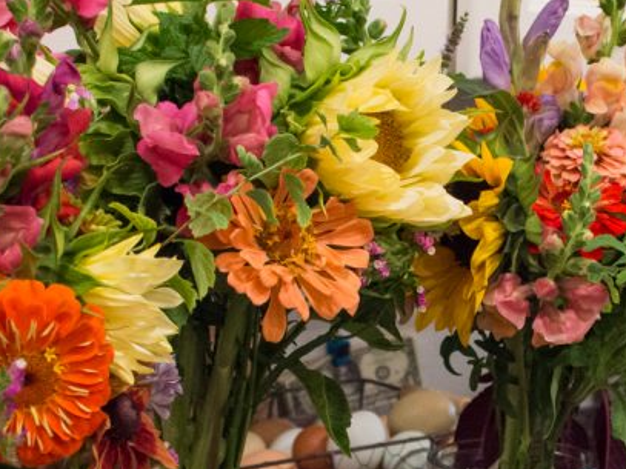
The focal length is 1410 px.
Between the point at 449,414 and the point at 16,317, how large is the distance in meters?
0.71

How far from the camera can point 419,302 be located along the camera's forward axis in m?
0.80

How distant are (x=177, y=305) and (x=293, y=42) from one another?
150 mm

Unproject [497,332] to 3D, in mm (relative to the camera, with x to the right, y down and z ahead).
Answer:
(102, 54, 774)

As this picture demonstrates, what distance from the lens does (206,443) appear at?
0.74m

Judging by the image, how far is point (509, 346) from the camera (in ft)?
2.75

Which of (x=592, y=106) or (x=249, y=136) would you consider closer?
(x=249, y=136)

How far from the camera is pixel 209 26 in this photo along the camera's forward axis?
648 mm

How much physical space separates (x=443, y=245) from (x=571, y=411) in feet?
0.47

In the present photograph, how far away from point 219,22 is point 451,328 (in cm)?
27

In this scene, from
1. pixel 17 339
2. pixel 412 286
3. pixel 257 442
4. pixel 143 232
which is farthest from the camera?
pixel 257 442

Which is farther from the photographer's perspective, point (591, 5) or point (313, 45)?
point (591, 5)

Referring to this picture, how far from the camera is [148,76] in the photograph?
63cm

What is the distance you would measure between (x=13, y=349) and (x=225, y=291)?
21 cm

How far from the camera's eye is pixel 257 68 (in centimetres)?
67

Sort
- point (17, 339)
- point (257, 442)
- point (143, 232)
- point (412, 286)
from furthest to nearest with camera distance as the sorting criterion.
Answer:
1. point (257, 442)
2. point (412, 286)
3. point (143, 232)
4. point (17, 339)

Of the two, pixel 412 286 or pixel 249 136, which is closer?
pixel 249 136

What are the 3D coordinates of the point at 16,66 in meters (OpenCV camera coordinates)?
(-0.11, -0.06, 0.57)

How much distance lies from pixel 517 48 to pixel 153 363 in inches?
12.5

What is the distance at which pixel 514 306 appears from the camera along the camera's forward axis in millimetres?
749

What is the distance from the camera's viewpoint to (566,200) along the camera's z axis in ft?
2.44

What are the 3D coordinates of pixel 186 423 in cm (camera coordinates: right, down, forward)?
(-7, 10, 74)

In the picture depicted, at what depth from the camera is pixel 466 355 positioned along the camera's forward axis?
2.81 feet
